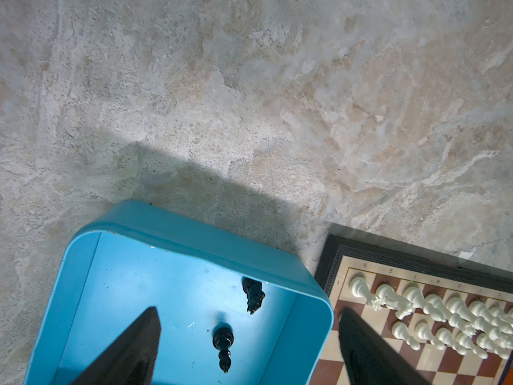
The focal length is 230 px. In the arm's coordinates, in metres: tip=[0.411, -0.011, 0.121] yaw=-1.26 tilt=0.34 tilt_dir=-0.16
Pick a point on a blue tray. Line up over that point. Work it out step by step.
Blue tray: pixel (146, 258)
Where the gripper would land: (227, 233)
Offset right in the image ≈ -0.068 m
Offset up in the image ≈ -0.021 m
Image right, in the arm's axes = (cos(yaw), sin(yaw)) = (cos(-1.26), sin(-1.26)) = (0.306, -0.952)
Image up, in the arm's axes = (-sin(yaw), cos(yaw)) = (0.952, 0.306)
Move = offset right · image right + offset up · image up = -0.068 · (0.306, -0.952) + (-0.021) · (0.952, 0.306) = (-0.041, 0.058) m
Goal = tip + move = (0.411, -0.011) + (-0.041, 0.058) = (0.370, 0.047) m
Distance to move = √((-0.041)² + 0.058²) = 0.071 m
Lined up before the move (within 0.02 m)? 0.071 ≥ 0.02, so no
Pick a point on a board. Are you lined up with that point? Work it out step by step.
Board: pixel (349, 259)
Where the gripper would land: (227, 233)
Offset right in the image ≈ 0.114 m
Offset up in the image ≈ -0.031 m
Image right, in the arm's axes = (cos(yaw), sin(yaw)) = (cos(-1.26), sin(-1.26)) = (0.306, -0.952)
Image up, in the arm's axes = (-sin(yaw), cos(yaw)) = (0.952, 0.306)
Move = offset right · image right + offset up · image up = 0.114 · (0.306, -0.952) + (-0.031) · (0.952, 0.306) = (0.005, -0.118) m
Goal = tip + move = (0.411, -0.011) + (0.005, -0.118) = (0.416, -0.129) m
Distance to move = √(0.005² + (-0.118)²) = 0.118 m
Lined up (within 0.02 m)? 0.118 ≥ 0.02, so no
